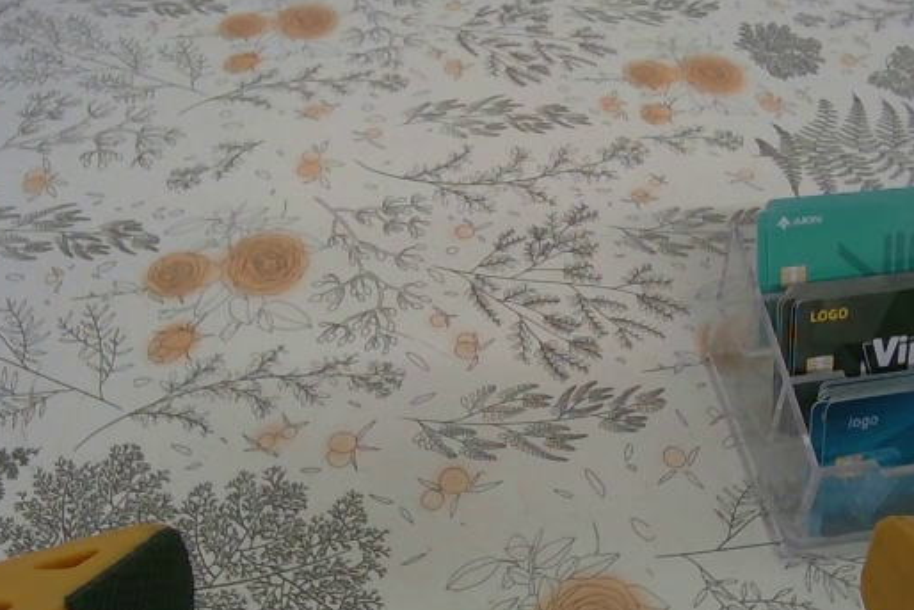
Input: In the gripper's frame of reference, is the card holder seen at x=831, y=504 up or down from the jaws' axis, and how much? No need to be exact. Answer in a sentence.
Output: In the gripper's own frame, the vertical correction needed to align with the card holder seen at x=831, y=504 is 11 centimeters down.
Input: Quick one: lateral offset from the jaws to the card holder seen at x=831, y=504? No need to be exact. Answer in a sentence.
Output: Taken left-right from the claw, the card holder is located 11 centimeters to the right.
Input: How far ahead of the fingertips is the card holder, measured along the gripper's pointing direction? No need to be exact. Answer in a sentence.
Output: Along the gripper's pointing direction, the card holder lies ahead of the fingertips by 13 centimeters.
